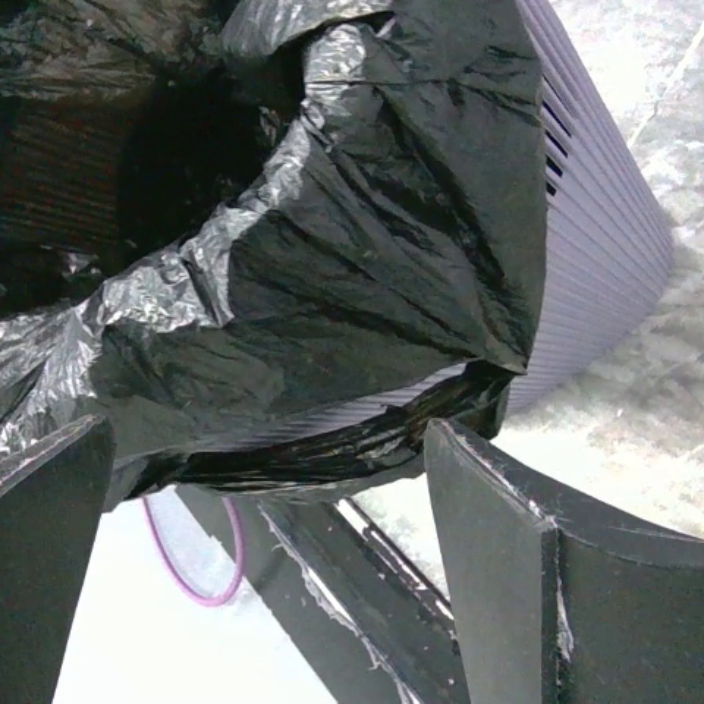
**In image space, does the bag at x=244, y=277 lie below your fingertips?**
no

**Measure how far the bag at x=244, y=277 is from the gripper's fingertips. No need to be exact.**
4 centimetres

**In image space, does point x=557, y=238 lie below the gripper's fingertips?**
no

